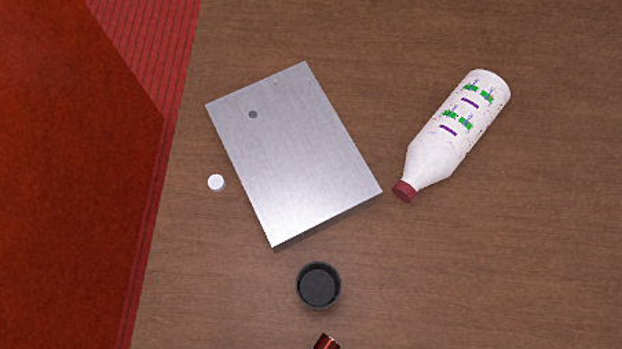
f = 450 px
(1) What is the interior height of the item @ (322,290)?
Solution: roughly 3.8cm
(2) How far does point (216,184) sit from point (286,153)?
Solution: roughly 10.9cm
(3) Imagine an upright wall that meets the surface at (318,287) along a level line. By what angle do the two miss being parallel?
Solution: roughly 90°
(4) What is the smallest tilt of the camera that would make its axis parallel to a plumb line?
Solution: roughly 18°
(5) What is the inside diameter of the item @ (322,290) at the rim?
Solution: roughly 5.0cm
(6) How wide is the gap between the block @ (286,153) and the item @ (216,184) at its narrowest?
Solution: roughly 1.9cm
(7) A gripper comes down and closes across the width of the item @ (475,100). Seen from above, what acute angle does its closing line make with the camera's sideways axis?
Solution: roughly 38°
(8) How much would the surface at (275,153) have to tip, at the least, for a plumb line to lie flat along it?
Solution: roughly 90°
